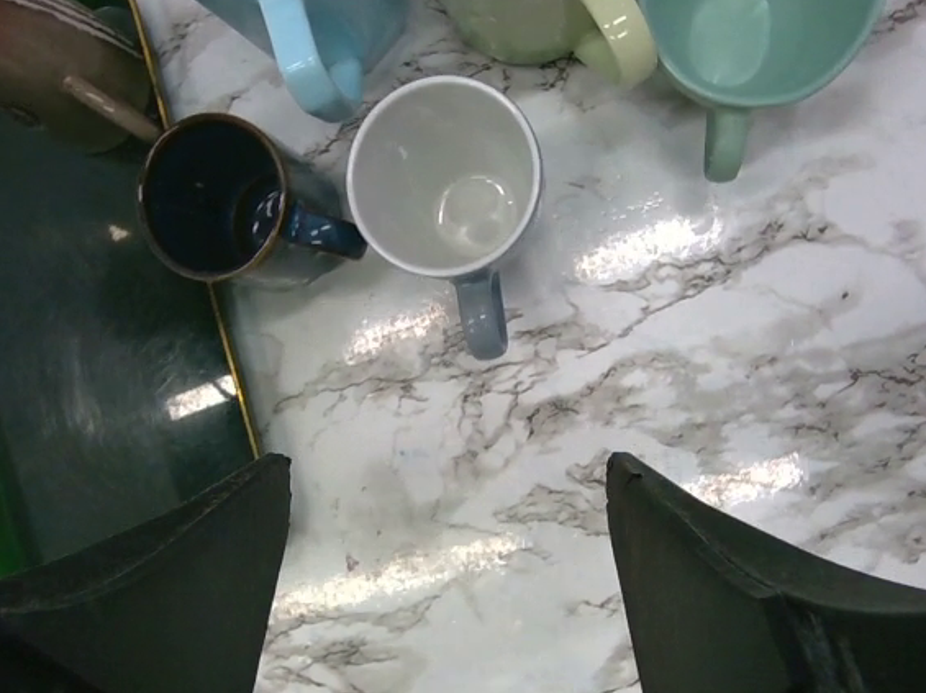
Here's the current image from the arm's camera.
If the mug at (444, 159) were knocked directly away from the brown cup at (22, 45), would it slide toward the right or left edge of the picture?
right
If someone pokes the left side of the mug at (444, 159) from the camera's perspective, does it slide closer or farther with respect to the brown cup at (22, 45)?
farther
